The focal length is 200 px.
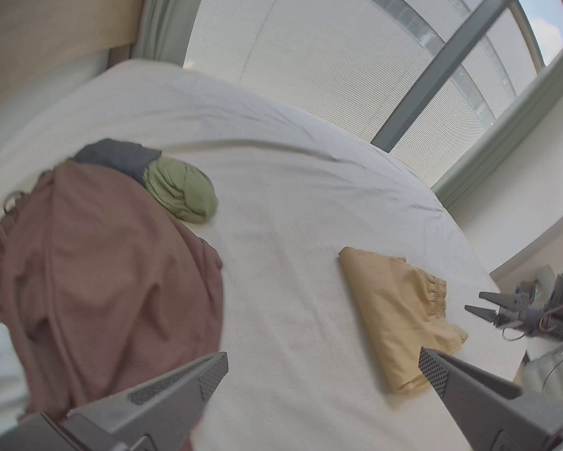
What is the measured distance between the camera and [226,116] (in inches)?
23.26

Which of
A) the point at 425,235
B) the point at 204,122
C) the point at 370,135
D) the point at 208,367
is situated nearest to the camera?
the point at 208,367

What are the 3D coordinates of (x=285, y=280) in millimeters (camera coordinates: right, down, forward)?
(5, 81, 296)

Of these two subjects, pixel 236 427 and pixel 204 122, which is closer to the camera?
pixel 236 427

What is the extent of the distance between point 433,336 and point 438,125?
1603 mm

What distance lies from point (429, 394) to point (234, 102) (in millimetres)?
996

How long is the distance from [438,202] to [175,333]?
57.39 inches

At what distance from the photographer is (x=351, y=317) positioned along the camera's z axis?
29.0 centimetres

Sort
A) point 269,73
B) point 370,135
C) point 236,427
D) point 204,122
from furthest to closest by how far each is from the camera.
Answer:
point 370,135 → point 269,73 → point 204,122 → point 236,427

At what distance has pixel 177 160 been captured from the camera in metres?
0.32

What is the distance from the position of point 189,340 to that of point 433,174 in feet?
6.61

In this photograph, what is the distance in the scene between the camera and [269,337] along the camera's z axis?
0.756ft

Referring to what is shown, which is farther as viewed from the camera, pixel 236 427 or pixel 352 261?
pixel 352 261

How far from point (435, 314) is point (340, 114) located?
130.7 centimetres

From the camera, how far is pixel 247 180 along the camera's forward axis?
0.42m

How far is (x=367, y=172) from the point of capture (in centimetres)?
76.5

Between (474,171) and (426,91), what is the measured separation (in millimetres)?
892

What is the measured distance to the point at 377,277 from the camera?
308mm

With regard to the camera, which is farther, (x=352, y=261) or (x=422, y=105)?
(x=422, y=105)

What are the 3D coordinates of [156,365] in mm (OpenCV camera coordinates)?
(-124, 125, 154)

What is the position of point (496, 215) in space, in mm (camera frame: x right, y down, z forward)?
(1903, -160, 1223)

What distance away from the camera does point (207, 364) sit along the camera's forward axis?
7.6 cm

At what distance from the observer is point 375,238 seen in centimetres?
46.5
